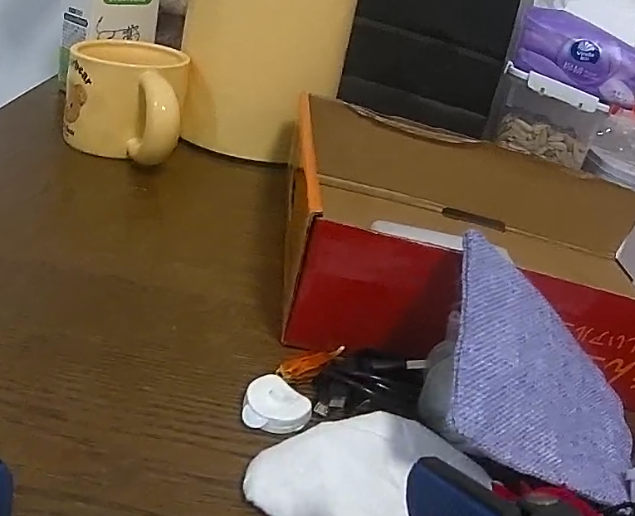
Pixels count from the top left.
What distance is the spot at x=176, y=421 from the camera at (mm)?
239 mm
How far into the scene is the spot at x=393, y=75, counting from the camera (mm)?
614 mm
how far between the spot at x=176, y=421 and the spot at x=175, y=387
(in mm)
20 mm
